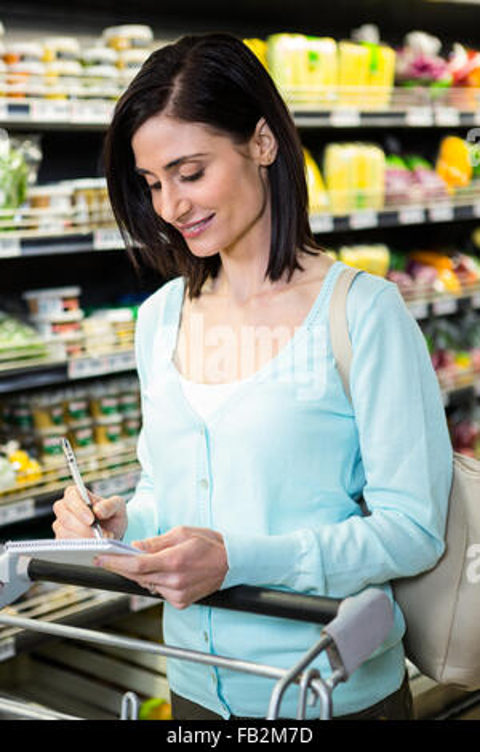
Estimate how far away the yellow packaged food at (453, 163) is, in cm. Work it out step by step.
Edge pixels: (453, 136), (453, 191)
Real size ~ 22.8 cm
Size in pixels = 191 - 136 = 55 px
Focal length ~ 1020 px
Depth = focal length * real size / size in pixels = 1020 * 22.8 / 55 = 422.8 cm
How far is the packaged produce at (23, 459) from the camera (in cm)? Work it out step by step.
Edge pixels: (10, 440), (32, 482)
Real size ~ 12.5 cm
Size in pixels = sqrt((32 - 10)**2 + (482 - 440)**2) = 47 px
Depth = focal length * real size / size in pixels = 1020 * 12.5 / 47 = 271.3 cm
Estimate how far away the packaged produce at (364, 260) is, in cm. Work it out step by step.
Edge pixels: (339, 249), (390, 264)
Real size ~ 19.9 cm
Size in pixels = sqrt((390 - 339)**2 + (264 - 249)**2) = 53 px
Depth = focal length * real size / size in pixels = 1020 * 19.9 / 53 = 383.0 cm
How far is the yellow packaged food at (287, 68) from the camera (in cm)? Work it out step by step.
Edge pixels: (292, 33), (287, 102)
Real size ~ 22.6 cm
Size in pixels = sqrt((292 - 287)**2 + (102 - 33)**2) = 69 px
Depth = focal length * real size / size in pixels = 1020 * 22.6 / 69 = 334.1 cm
